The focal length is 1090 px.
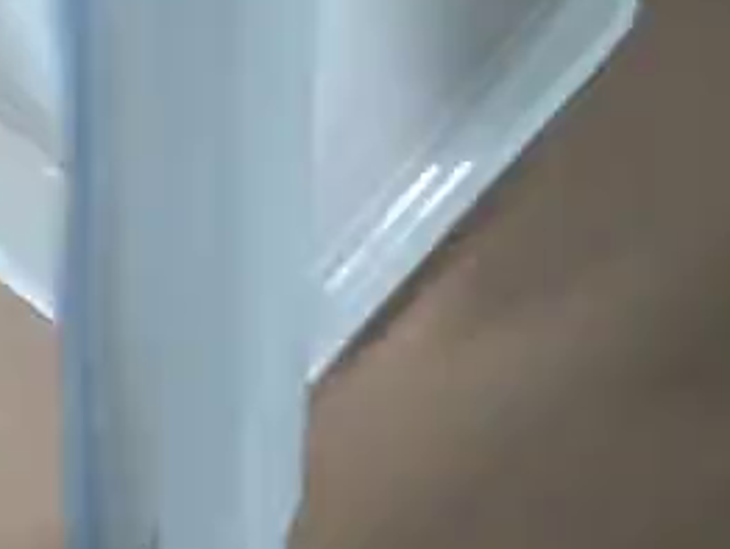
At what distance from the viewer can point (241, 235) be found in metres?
0.187

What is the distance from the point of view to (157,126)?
121 millimetres

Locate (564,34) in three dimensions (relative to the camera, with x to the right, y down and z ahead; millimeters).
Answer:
(74, -91, 425)

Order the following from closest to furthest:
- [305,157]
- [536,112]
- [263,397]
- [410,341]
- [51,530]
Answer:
1. [263,397]
2. [305,157]
3. [536,112]
4. [410,341]
5. [51,530]

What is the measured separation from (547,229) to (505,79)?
0.073 m

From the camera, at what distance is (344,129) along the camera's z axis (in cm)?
49.9

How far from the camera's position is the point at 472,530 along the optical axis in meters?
0.562

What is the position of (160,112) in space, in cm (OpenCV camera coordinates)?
(-2.4, -1.9, 12.3)

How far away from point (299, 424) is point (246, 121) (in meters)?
0.130

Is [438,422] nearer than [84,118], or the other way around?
[84,118]

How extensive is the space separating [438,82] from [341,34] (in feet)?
0.157

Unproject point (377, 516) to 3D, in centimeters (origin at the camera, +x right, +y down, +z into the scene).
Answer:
(0.5, 12.5, 56.6)

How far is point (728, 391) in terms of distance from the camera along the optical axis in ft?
1.706

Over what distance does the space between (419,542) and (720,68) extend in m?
0.272

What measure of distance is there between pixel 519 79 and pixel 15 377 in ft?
1.008

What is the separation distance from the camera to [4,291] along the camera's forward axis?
0.548m

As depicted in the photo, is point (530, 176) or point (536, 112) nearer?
point (536, 112)

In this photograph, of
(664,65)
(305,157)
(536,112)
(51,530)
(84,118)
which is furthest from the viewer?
(51,530)

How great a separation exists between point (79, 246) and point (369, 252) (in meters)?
0.372

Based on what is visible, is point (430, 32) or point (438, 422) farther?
point (438, 422)

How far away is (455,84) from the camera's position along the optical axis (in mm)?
487

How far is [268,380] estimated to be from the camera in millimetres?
228

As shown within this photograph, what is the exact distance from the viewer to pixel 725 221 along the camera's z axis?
19.40 inches
